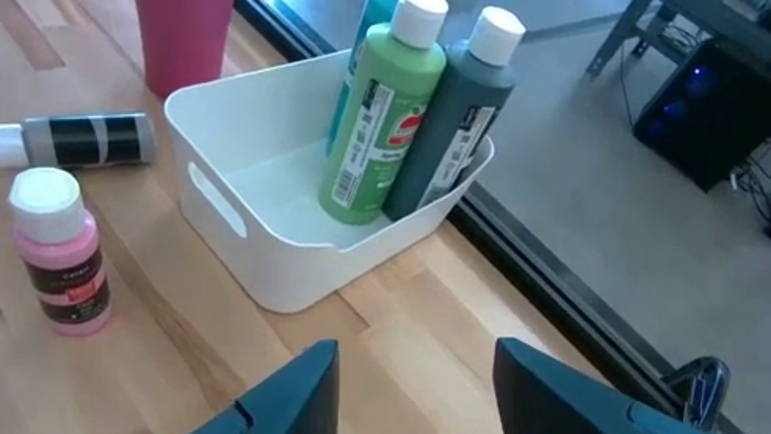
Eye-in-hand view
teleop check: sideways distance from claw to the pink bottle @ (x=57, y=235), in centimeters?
left by 15.2 centimeters

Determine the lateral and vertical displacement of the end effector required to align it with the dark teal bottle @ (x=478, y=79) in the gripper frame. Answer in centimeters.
right by 4.8 centimeters, up by 6.0 centimeters

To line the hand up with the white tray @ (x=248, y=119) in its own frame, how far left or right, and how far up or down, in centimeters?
left by 10.3 centimeters, up by 3.4 centimeters

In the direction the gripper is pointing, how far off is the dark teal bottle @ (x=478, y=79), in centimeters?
around 22.9 centimeters

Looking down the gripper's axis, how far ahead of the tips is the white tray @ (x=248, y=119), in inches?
around 11.0 inches

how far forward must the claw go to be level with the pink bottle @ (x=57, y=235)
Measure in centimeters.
around 11.7 centimeters

